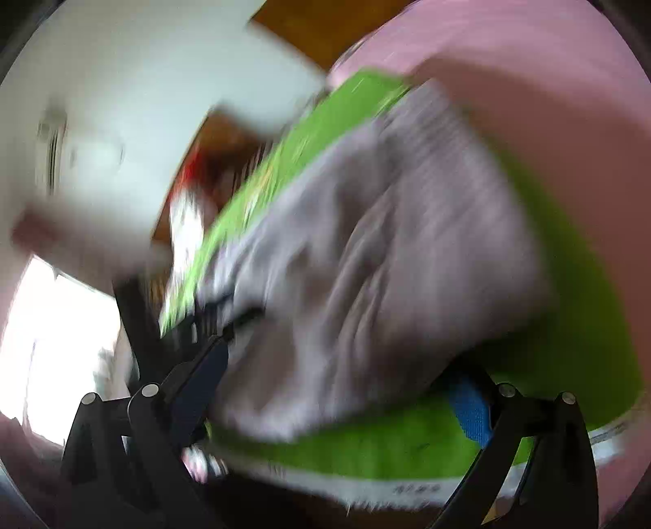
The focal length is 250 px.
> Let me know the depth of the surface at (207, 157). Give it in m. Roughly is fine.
about 1.5m
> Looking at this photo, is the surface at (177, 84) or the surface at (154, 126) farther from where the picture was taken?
the surface at (154, 126)
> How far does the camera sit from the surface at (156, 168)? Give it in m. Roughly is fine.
about 1.5m
